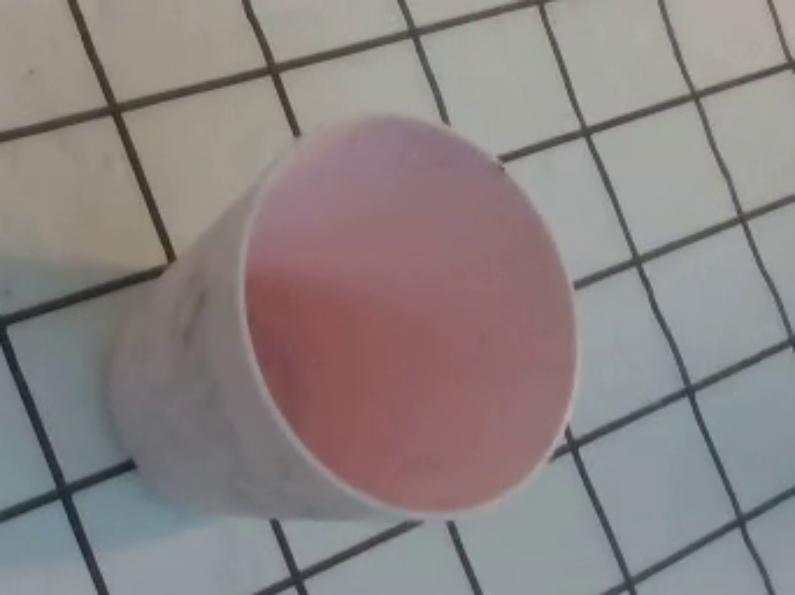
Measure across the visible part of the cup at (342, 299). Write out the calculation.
Actual size ≈ 7.6 cm
Edges: (342, 126), (342, 517)
Apparent size = 517 − 126 = 391 px
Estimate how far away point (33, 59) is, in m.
0.354
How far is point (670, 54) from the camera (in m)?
0.464
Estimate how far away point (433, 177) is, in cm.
29.4
